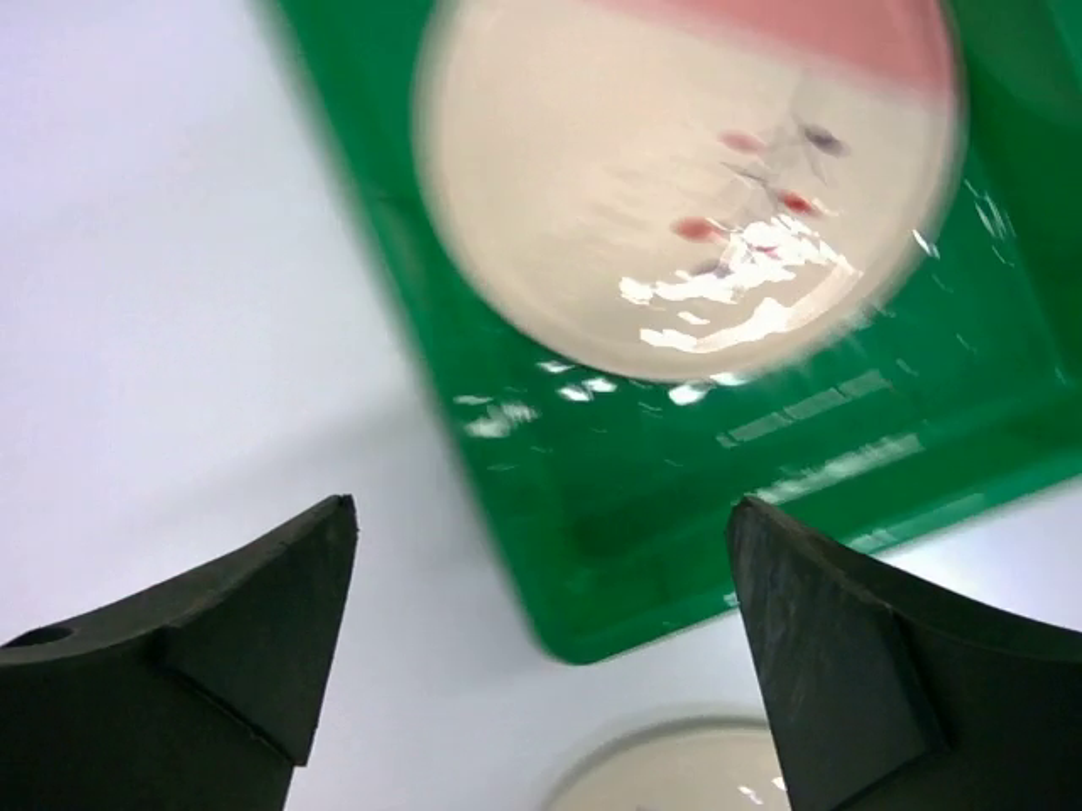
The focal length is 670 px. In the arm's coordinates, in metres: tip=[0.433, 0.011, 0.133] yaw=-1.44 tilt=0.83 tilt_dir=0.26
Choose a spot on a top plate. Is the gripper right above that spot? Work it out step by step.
Top plate: at (678, 186)
Spot straight below the gripper: (590, 452)
Offset right in the image ≈ 0.036 m
Offset up in the image ≈ 0.108 m
Image right, in the arm's axes = (cos(yaw), sin(yaw)) = (cos(-1.44), sin(-1.44)) = (0.130, -0.991)
Image up, in the arm's axes = (-sin(yaw), cos(yaw)) = (0.991, 0.130)
Move = offset right × image right + offset up × image up = 0.036 × (0.130, -0.991) + 0.108 × (0.991, 0.130) = (0.112, -0.022) m
Goal = tip + move = (0.433, 0.011) + (0.112, -0.022) = (0.545, -0.011) m
Distance to move = √(0.112² + (-0.022)²) = 0.114 m
Lined up (within 0.02 m)? 0.114 ≥ 0.02, so no
